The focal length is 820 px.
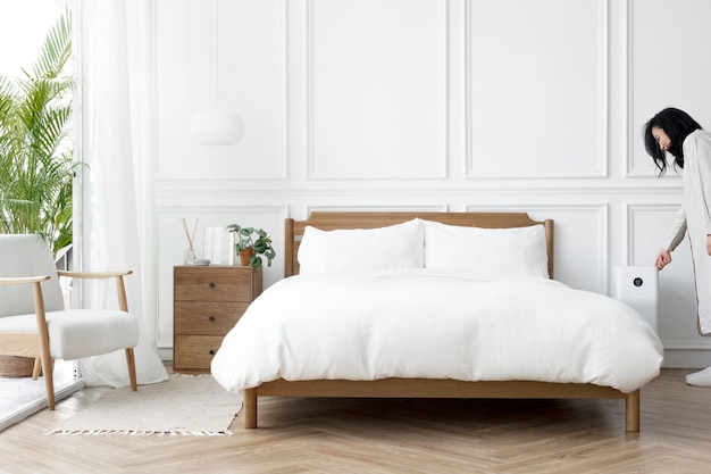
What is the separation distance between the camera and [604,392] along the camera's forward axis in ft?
11.1

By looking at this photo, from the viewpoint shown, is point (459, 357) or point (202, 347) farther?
point (202, 347)

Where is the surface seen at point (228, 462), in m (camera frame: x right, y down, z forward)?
(-0.47, 0.83, 3.02)

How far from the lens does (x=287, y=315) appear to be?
134 inches

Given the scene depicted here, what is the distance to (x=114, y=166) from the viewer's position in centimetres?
469

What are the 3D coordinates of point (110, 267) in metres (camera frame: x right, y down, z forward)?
(-1.40, 0.18, 4.66)

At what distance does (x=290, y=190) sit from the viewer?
5605mm

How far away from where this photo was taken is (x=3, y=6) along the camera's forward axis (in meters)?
4.19

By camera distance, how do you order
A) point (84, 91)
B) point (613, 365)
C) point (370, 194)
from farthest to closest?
point (370, 194) → point (84, 91) → point (613, 365)

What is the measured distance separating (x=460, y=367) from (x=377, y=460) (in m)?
0.54

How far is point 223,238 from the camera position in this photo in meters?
5.36

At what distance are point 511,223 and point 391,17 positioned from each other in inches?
63.5

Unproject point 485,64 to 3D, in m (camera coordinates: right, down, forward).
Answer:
(0.88, -1.16, 5.50)

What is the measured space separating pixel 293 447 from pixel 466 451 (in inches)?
26.7

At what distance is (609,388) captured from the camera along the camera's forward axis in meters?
3.39

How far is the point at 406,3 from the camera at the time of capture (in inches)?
218

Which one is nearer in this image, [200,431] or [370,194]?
[200,431]

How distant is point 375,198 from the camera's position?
5570 mm

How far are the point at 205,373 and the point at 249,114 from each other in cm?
181

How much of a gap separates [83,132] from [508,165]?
2720 mm

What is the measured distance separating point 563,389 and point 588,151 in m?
2.47

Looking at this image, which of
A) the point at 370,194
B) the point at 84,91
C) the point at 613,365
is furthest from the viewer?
the point at 370,194

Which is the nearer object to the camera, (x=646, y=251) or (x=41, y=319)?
(x=41, y=319)
